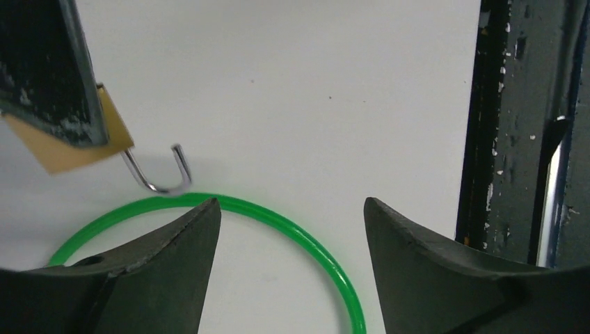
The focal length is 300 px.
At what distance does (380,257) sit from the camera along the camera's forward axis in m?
0.12

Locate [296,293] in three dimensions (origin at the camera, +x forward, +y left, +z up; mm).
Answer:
(263, 1, -111)

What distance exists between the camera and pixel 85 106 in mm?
117

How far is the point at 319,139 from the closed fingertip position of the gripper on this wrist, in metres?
0.11

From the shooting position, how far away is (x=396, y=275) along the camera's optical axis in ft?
0.34

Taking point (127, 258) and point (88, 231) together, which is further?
point (88, 231)

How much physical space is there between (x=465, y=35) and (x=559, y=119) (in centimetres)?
10.4

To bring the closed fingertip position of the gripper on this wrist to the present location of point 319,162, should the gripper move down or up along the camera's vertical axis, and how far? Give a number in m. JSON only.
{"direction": "up", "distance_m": 0.022}

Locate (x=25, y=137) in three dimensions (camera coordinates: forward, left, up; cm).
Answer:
(12.0, 11.0, 1.2)

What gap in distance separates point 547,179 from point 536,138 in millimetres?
36

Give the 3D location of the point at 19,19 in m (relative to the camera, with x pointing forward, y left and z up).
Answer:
(0.095, 0.089, 0.047)

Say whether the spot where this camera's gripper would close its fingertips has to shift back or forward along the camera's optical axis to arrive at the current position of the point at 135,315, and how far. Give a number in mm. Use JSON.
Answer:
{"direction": "back", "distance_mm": 80}

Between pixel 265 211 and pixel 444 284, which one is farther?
pixel 265 211

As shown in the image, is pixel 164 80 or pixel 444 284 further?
pixel 164 80

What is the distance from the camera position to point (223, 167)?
25.0cm

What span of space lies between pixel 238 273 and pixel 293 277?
0.05 metres

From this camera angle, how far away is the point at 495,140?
247 millimetres

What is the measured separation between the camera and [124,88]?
243mm

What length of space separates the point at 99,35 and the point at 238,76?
0.12 metres

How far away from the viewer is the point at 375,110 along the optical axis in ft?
0.81

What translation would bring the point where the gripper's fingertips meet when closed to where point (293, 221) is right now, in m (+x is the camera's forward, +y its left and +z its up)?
(0.106, 0.000, -0.028)

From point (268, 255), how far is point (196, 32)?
193 millimetres

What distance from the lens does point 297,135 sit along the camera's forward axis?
248 millimetres

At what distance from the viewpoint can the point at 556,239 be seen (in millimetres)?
254

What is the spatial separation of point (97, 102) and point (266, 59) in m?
0.15
